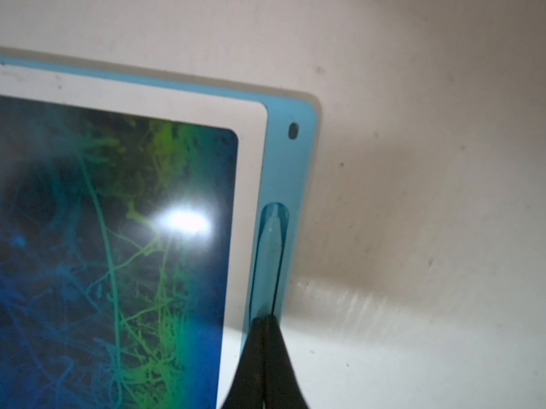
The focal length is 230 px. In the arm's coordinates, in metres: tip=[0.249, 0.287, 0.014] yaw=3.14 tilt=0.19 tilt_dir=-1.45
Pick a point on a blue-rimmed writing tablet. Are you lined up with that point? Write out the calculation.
Blue-rimmed writing tablet: pixel (296, 169)
Going straight down, the gripper lands at: (258, 321)
Error right in the picture: about 0.013 m
Error up in the picture: about 0.063 m
Picture right, in the arm's axes = (cos(yaw), sin(yaw)) = (cos(3.14), sin(3.14)) = (-1.000, 0.002)
Picture up, in the arm's axes = (-sin(yaw), cos(yaw)) = (-0.002, -1.000)
Move = error right * picture right + error up * picture up = 0.013 * (-1.000, 0.002) + 0.063 * (-0.002, -1.000) = (-0.013, -0.063) m
Target = tip + move = (0.249, 0.287) + (-0.013, -0.063) = (0.236, 0.224) m
Length of the move = sqrt((-0.013)^2 + (-0.063)^2) = 0.064 m
Lined up (within 0.02 m)? 0.064 >= 0.02, so no
